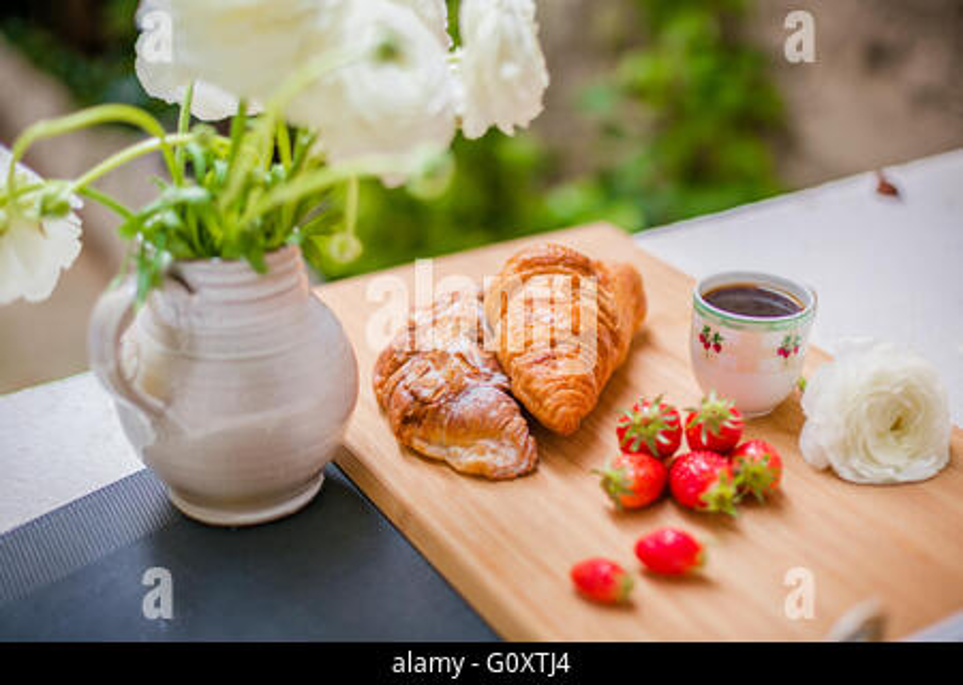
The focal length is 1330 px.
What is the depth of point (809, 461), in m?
0.771
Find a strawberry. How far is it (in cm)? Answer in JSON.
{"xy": [634, 480], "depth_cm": 73.0}
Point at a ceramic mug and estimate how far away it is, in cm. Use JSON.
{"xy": [750, 343], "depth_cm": 78.3}
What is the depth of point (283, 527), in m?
0.739
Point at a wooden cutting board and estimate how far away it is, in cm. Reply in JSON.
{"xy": [583, 521], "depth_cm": 73.0}
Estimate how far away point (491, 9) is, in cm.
63.1
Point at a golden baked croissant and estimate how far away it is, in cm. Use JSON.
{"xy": [452, 392], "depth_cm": 78.4}
